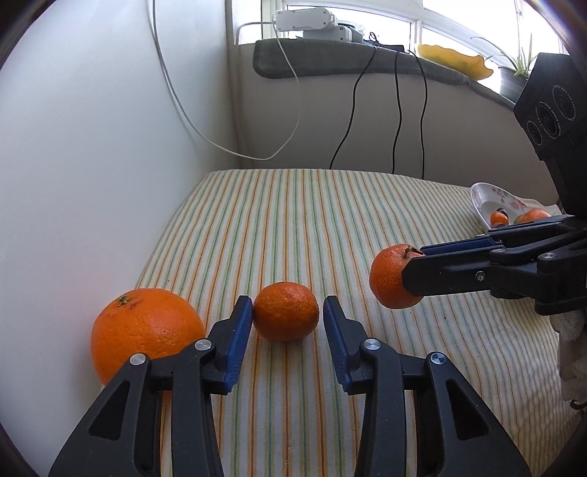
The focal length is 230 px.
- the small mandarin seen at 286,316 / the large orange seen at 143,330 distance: 7.2 centimetres.
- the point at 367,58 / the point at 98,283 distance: 47.0 centimetres.
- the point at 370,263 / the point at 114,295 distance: 20.4 centimetres.
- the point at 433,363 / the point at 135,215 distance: 21.7 centimetres.
